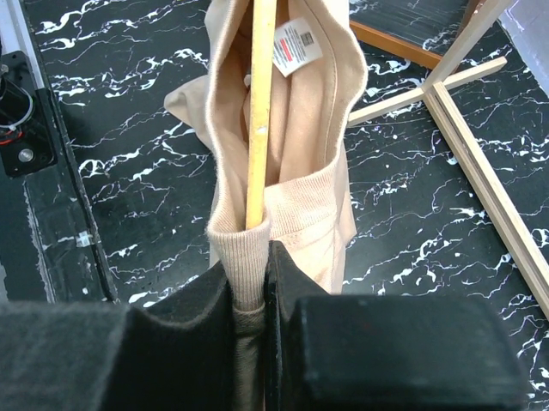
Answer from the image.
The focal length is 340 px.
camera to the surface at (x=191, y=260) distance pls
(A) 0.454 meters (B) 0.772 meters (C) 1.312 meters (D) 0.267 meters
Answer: (A) 0.454 meters
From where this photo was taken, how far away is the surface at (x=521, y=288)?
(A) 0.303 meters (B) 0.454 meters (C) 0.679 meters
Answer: (B) 0.454 meters
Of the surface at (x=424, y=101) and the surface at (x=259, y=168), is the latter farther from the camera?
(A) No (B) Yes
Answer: (A) No
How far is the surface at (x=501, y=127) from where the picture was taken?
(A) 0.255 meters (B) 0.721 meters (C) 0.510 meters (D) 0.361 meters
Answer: (C) 0.510 meters
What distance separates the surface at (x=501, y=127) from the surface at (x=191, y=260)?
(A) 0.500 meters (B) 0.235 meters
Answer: (A) 0.500 meters
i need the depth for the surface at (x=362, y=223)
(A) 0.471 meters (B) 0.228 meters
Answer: (A) 0.471 meters
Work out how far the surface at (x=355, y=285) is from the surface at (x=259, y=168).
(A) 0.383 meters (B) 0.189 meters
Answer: (A) 0.383 meters
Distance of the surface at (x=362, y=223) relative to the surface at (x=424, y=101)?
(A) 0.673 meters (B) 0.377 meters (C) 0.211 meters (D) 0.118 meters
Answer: (C) 0.211 meters
